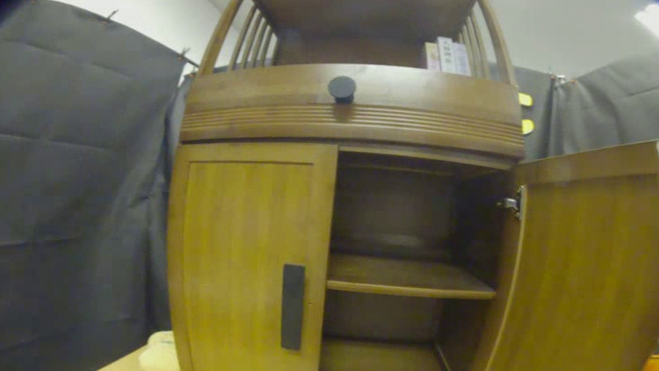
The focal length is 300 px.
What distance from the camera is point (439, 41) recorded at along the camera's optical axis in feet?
2.181

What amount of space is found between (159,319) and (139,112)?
45.03 inches

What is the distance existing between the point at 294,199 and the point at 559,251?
0.375 meters

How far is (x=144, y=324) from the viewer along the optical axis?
3.383ft

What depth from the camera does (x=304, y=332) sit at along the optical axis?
1.313 ft

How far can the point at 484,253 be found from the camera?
0.478 metres

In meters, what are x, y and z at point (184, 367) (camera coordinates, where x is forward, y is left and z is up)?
(0.428, 0.303, -0.405)

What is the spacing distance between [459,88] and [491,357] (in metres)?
0.493

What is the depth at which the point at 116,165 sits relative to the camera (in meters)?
1.055

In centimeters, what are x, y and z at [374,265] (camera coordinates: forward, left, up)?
(57.1, -9.3, -18.4)

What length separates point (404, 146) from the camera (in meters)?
0.429

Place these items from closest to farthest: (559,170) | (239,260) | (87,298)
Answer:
(559,170) < (239,260) < (87,298)

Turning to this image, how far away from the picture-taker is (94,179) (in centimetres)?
93.1

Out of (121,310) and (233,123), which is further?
(121,310)

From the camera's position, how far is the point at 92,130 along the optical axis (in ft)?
3.004

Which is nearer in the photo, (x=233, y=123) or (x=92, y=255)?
(x=233, y=123)

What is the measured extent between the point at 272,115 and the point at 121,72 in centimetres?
117.3

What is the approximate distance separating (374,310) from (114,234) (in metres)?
1.129

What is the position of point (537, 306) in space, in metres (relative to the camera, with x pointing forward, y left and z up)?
(0.281, -0.280, -0.165)

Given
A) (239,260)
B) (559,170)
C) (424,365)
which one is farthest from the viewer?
(424,365)

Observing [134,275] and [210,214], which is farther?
[134,275]

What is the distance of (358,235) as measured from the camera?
0.785m

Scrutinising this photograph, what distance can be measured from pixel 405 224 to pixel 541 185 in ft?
1.537
